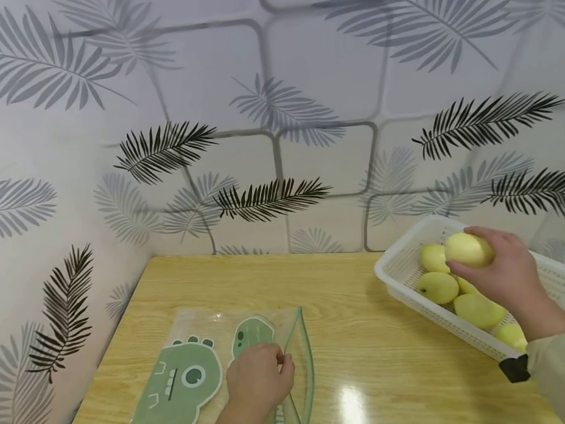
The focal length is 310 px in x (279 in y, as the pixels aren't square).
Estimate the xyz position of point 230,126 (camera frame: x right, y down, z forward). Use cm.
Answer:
(-9.8, -17.7, 58.7)

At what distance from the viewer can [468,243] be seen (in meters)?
0.521

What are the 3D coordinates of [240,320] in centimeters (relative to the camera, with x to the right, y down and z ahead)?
(-9.3, 26.3, 68.5)

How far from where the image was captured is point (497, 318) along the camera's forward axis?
0.603 m

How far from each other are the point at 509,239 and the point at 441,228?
27.8cm

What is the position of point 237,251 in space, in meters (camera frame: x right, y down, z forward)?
(-0.124, 0.118, 0.857)

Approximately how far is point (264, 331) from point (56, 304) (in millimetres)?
384

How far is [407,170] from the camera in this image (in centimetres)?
67.4

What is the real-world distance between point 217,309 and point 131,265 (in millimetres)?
260

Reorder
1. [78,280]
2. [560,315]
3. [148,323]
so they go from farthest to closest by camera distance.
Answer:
1. [148,323]
2. [78,280]
3. [560,315]

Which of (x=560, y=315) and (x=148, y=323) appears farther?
(x=148, y=323)

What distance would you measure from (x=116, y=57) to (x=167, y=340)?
602 millimetres

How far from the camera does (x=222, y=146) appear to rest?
0.614 m

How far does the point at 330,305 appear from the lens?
0.711 m

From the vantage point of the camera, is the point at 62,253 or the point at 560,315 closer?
the point at 560,315

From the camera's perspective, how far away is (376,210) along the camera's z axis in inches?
30.02

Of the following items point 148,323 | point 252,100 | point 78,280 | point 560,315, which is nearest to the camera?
point 560,315

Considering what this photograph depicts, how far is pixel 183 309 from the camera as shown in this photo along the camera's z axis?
0.733 meters

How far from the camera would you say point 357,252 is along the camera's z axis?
83.2cm

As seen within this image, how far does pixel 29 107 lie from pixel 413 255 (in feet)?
2.684

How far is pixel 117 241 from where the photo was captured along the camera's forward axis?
0.723 metres

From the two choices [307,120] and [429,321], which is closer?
[307,120]

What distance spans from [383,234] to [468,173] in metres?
0.246
